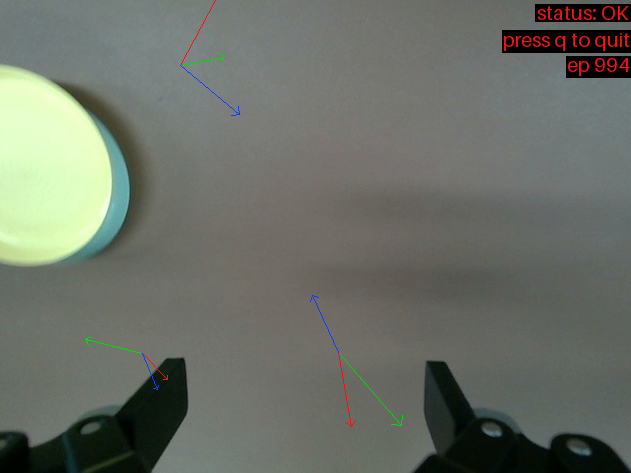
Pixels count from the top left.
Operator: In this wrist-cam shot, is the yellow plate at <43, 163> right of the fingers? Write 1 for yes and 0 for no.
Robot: 0
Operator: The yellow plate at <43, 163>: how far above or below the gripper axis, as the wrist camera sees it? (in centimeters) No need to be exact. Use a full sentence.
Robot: Viewed through the wrist-mounted camera, the yellow plate at <43, 163> is displaced vertically from the gripper's boresight by 9 cm up.
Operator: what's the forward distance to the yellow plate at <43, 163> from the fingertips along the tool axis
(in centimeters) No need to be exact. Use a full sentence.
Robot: Depth-wise, along the approach, the yellow plate at <43, 163> lies in front of the fingers by 25 cm.
